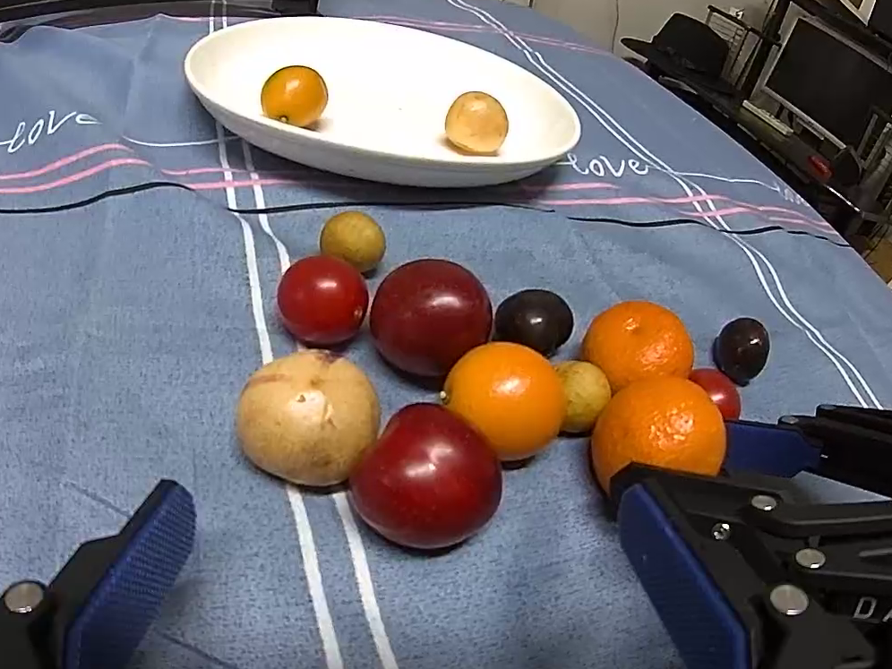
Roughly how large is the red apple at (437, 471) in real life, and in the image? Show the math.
Actual span ≈ 3.6 cm
Opposite edges: (386, 538), (472, 427)
Span in pixels = sqrt((472 - 386)^2 + (538 - 427)^2) = 140 px
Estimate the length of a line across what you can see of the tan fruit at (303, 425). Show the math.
Actual span ≈ 3.8 cm
Opposite edges: (280, 478), (335, 355)
Span in pixels = sqrt((335 - 280)^2 + (478 - 355)^2) = 135 px
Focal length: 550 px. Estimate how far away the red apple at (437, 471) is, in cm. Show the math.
Depth = focal length * actual span / span in pixels = 550 * 3.6 / 140 = 14.1 cm
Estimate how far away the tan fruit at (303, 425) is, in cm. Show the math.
Depth = focal length * actual span / span in pixels = 550 * 3.8 / 135 = 15.5 cm
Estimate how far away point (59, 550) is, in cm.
11.9
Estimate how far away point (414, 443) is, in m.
0.136
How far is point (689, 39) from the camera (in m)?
1.094
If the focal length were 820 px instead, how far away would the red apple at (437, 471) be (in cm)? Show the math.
Depth = focal length * actual span / span in pixels = 820 * 3.6 / 140 = 21.1 cm
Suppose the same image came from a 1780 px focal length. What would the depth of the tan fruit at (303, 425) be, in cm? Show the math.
Depth = focal length * actual span / span in pixels = 1780 * 3.8 / 135 = 50.1 cm
